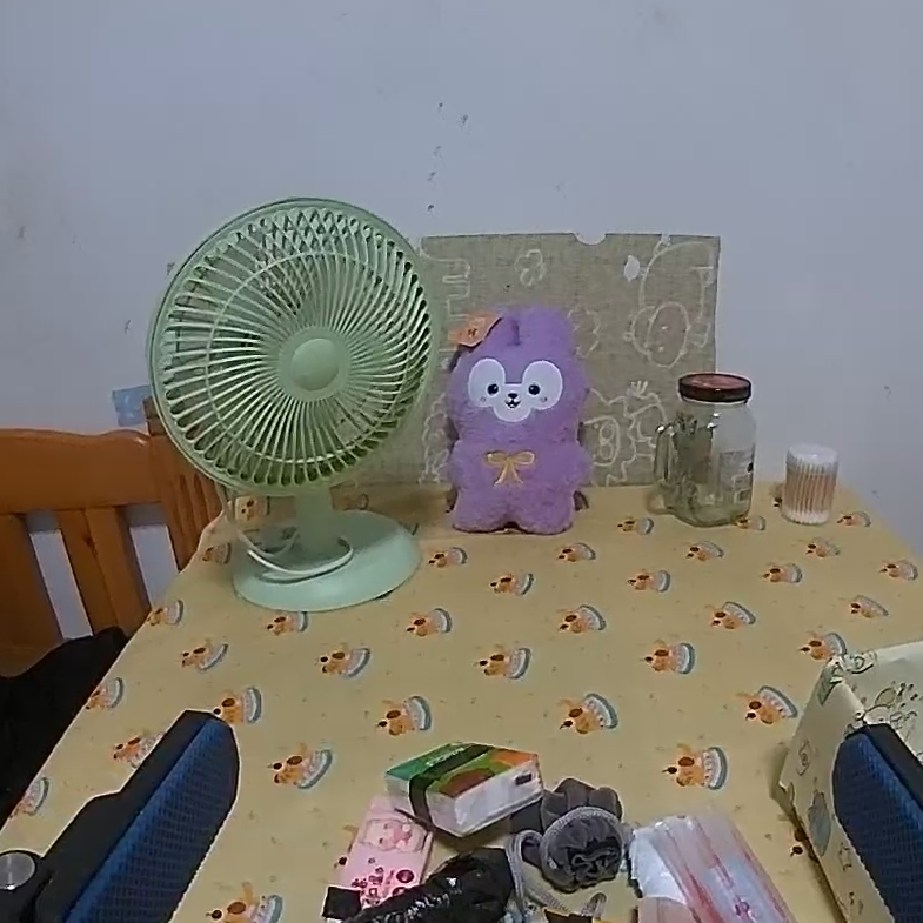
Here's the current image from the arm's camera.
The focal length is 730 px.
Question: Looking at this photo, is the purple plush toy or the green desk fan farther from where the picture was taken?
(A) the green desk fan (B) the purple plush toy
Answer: (B) the purple plush toy

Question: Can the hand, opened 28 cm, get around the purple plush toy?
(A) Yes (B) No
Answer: (A) Yes

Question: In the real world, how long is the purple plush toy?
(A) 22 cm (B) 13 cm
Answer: (A) 22 cm

